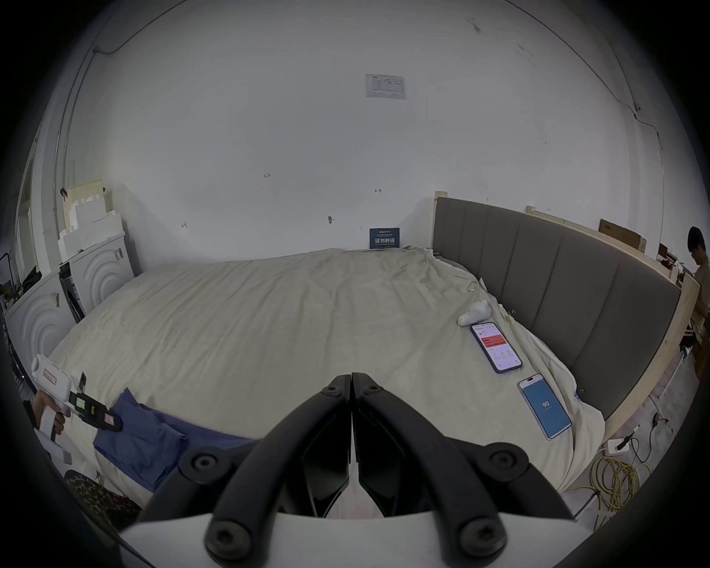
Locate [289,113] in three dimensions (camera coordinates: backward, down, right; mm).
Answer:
(-849, -920, -356)

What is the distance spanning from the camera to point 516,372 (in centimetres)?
35.2

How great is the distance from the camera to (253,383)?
0.373m

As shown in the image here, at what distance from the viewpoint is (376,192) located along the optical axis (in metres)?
1.089

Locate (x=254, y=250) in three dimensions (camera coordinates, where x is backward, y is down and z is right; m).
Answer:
(-1.165, -0.203, -0.611)

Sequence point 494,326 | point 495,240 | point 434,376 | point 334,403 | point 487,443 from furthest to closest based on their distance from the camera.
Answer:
point 495,240
point 494,326
point 434,376
point 487,443
point 334,403

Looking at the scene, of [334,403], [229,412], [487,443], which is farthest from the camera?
[229,412]

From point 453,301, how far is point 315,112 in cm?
112.9

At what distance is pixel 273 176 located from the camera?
0.999 metres

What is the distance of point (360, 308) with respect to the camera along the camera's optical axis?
2.022 ft

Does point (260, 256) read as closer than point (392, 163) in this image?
No

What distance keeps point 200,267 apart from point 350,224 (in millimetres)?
931

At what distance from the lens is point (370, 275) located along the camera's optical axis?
820 mm

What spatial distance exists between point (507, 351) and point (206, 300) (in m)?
0.968

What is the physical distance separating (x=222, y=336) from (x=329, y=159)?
38.57 inches

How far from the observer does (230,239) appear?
3.679 ft

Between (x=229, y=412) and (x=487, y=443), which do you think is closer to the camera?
(x=487, y=443)

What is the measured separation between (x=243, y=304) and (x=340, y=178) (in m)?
0.811

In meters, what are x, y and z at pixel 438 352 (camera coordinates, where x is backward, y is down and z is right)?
(-0.439, 0.154, 0.189)

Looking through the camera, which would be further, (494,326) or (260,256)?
(260,256)

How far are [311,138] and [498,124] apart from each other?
1.210 metres

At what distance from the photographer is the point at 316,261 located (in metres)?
1.007

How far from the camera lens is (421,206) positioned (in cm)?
113.9
